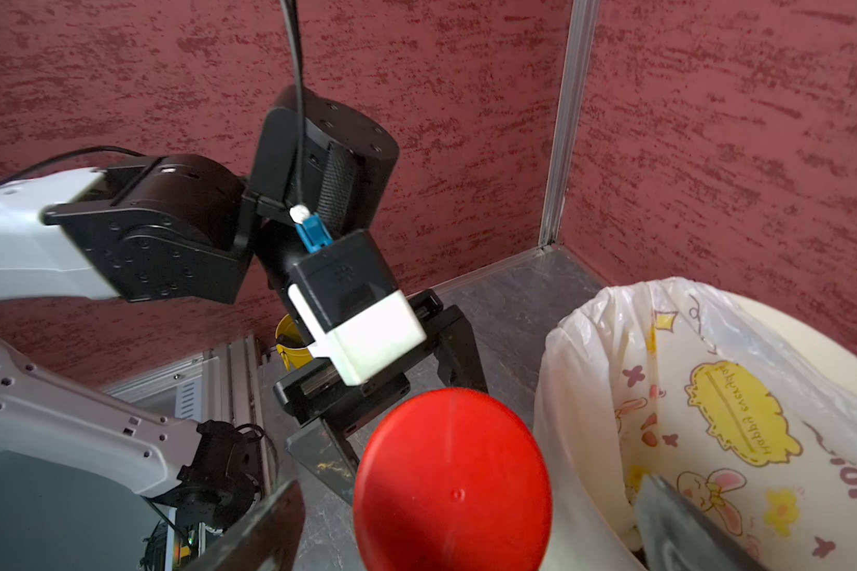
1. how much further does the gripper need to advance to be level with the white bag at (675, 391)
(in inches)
8.3 in
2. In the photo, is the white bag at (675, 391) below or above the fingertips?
above
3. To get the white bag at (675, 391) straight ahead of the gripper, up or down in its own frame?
down
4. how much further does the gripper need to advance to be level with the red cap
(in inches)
0.3 in
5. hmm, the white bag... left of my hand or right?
right
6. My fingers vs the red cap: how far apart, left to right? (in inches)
0.2 in to the left
